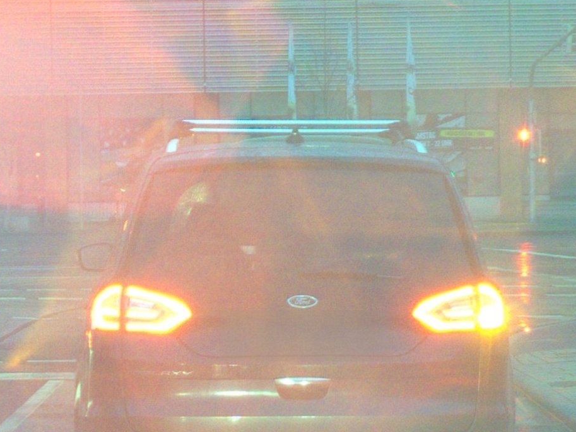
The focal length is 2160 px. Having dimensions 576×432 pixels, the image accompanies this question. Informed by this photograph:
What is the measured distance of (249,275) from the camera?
8.26 m

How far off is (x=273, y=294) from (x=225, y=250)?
25 cm

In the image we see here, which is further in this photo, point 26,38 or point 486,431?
point 26,38

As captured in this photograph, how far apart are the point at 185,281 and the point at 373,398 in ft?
2.81

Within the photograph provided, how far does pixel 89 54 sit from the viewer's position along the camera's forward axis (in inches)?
2997

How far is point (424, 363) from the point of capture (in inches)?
326

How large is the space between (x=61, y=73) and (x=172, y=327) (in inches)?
2693

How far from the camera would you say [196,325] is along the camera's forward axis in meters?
8.29

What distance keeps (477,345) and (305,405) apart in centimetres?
71

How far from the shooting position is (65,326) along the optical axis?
833 cm

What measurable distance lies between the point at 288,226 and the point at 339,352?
0.52m

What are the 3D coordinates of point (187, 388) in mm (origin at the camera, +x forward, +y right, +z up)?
(8250, -385, -654)

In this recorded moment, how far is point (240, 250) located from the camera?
27.2 feet

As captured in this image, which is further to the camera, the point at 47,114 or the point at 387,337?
the point at 47,114

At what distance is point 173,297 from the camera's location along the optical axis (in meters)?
8.31

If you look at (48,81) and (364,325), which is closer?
(364,325)

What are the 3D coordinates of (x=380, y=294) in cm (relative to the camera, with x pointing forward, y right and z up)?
(828, 35, -30)

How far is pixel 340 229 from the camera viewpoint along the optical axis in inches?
325

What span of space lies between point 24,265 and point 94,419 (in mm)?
655

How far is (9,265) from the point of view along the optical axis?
8.08 m

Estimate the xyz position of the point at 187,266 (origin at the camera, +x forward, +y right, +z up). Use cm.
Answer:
(827, -38, -19)
